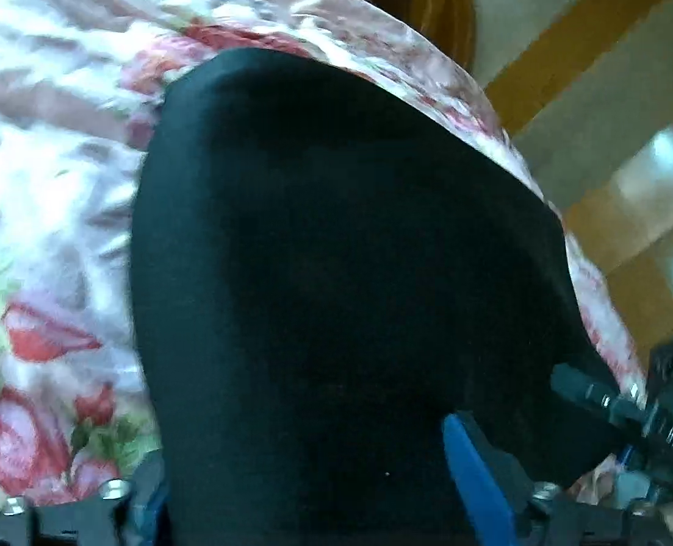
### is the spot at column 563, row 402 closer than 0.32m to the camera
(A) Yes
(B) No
(A)

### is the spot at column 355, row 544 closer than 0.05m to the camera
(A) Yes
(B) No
(B)

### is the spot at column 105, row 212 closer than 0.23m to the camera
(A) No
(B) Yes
(B)

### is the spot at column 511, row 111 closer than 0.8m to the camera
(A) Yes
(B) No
(B)

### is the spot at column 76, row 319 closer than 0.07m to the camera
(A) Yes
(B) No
(B)

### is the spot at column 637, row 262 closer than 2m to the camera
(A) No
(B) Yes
(B)

